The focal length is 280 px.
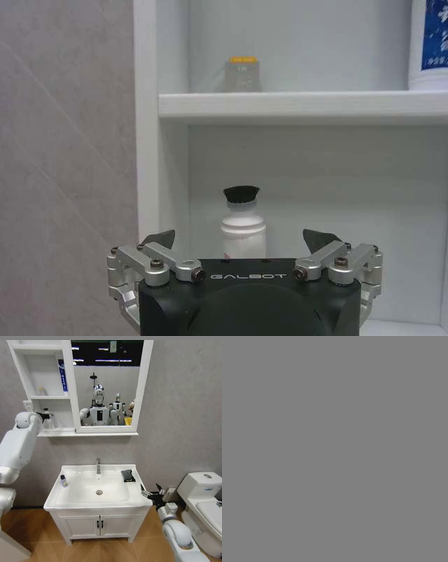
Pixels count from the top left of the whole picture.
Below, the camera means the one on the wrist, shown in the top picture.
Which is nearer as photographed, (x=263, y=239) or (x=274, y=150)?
(x=263, y=239)

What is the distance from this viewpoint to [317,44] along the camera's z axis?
25.8 centimetres

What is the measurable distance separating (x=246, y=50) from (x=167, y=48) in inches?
3.42

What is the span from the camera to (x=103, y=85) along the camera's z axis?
0.309 meters

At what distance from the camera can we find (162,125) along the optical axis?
21.1cm

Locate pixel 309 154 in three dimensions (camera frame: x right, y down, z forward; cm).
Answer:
(8.6, -1.8, 27.9)

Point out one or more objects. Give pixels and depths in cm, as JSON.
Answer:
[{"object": "white bottle", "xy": [243, 227], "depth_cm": 22.6}]

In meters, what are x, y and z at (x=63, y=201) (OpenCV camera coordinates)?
(-0.195, 0.035, 0.331)

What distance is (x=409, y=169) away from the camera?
0.268 metres

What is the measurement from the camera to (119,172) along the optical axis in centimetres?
31.6

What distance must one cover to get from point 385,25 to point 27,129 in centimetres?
40.1

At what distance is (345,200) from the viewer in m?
0.280

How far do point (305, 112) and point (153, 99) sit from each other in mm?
111

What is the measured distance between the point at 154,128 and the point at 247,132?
0.111m

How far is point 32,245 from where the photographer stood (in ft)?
1.124

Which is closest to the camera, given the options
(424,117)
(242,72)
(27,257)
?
(424,117)

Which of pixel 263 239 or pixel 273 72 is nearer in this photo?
pixel 263 239

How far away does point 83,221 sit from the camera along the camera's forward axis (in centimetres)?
32.9
